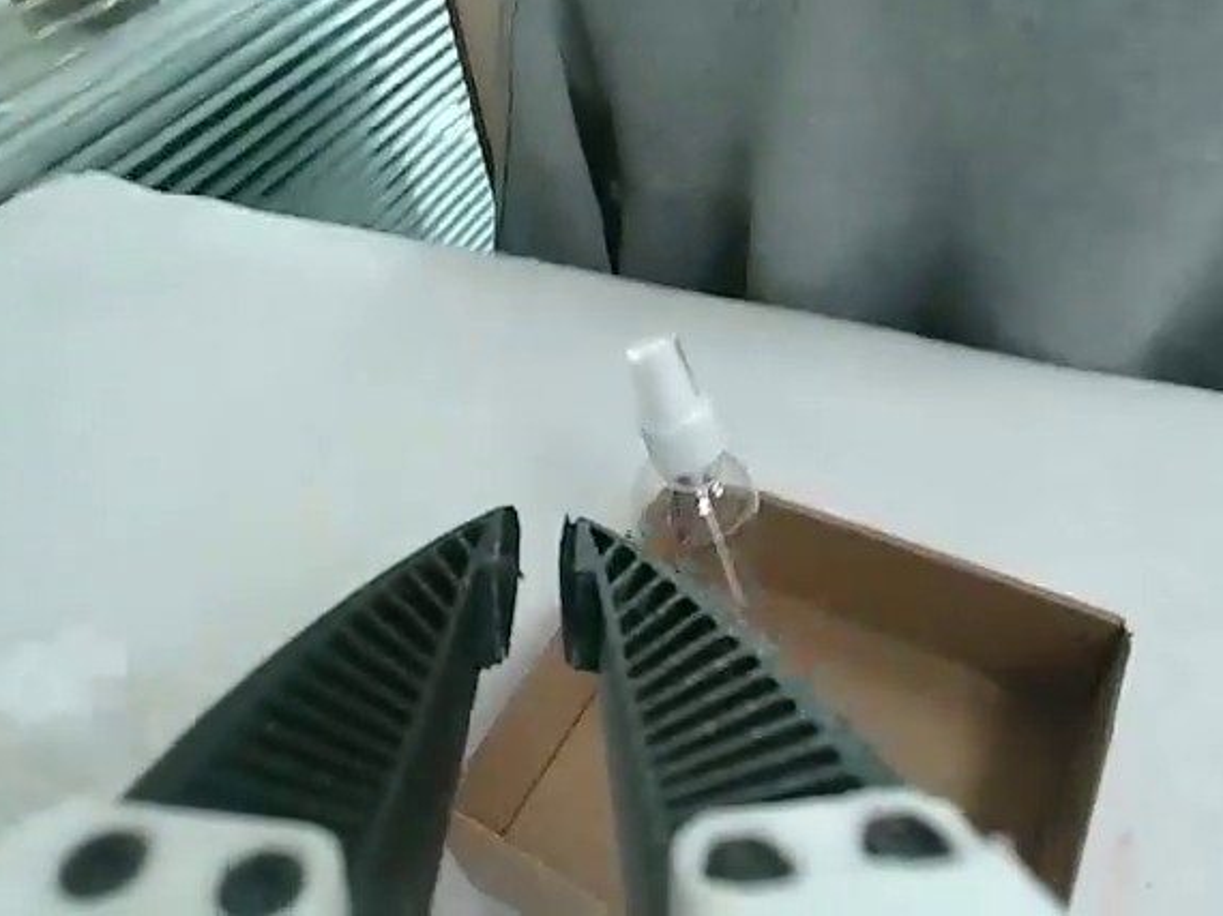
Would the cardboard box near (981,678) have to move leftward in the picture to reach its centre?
Yes
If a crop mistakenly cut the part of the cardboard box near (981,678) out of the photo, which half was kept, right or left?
Left
